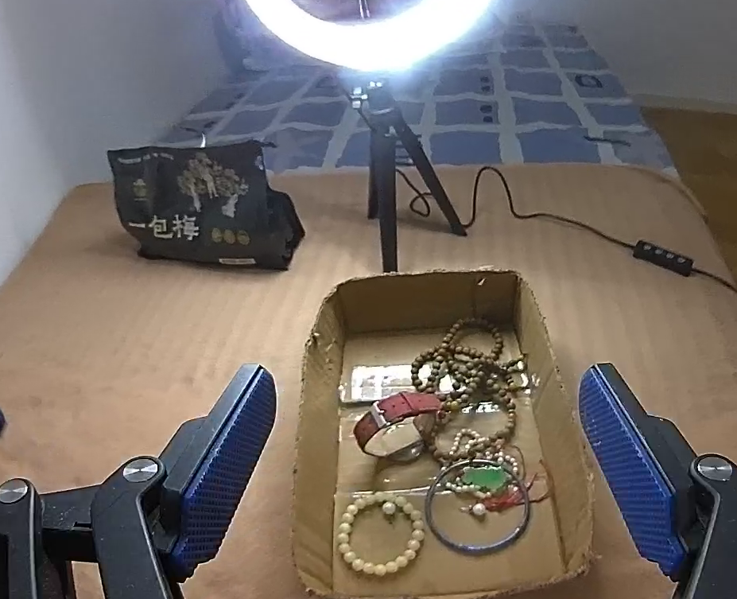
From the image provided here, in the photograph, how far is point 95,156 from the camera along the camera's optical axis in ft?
2.62

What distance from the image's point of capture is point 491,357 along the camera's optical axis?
15.54 inches

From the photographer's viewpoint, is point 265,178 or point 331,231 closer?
point 265,178

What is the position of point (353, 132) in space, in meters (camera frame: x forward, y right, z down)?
(0.812, -0.030, -0.287)

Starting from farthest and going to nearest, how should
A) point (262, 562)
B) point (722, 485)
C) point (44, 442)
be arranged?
point (44, 442), point (262, 562), point (722, 485)

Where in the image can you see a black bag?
(199, 205)

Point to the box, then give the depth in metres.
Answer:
[311, 428], 0.331 metres

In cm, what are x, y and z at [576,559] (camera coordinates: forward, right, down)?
(24.8, 11.9, 16.3)

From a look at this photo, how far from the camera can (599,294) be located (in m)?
0.44

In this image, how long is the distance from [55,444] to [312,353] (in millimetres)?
289

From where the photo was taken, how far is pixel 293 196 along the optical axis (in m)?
0.65

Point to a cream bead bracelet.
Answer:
(382, 531)

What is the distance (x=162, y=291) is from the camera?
54.4 centimetres

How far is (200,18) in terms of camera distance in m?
1.03

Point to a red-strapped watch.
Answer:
(398,420)

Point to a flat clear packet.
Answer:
(374,384)

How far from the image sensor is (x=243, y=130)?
89.1 cm

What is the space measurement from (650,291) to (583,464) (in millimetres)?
253

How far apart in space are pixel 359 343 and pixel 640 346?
25.4cm

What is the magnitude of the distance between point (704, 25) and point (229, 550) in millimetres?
1904

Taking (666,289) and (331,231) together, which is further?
(331,231)

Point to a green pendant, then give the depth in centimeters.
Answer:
(486, 477), 31.8 centimeters

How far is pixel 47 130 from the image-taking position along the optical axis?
26.29 inches
